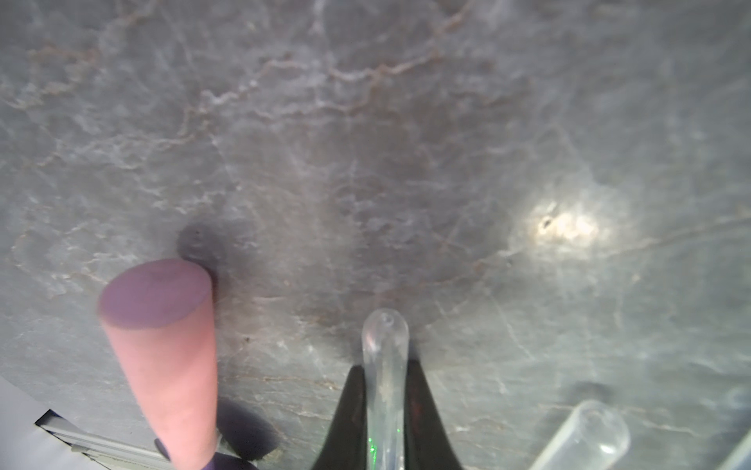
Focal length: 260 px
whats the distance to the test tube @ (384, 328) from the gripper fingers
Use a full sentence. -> The distance from the fingertips to the test tube @ (384, 328) is 25 millimeters.
